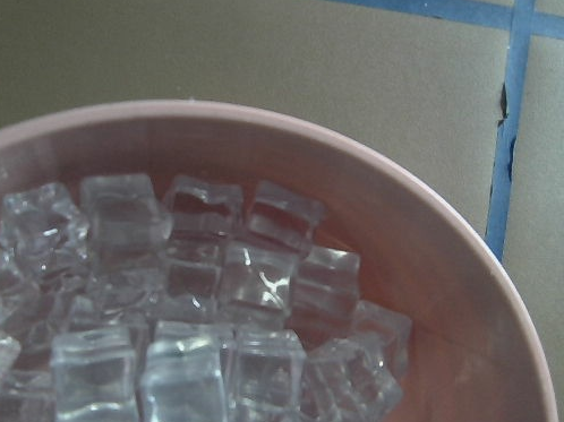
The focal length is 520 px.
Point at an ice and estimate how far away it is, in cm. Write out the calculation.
Pixel: (254, 292)
Endpoints: (250, 325), (263, 249)
Size in pixels = √((263 − 250)² + (325 − 249)²) = 77 px
True size ≈ 2.5 cm
Depth = focal length × true size / size in pixels = 520 × 2.5 / 77 = 16.9 cm
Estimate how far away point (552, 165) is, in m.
0.24
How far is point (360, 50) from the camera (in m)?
0.22
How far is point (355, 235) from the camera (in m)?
0.17
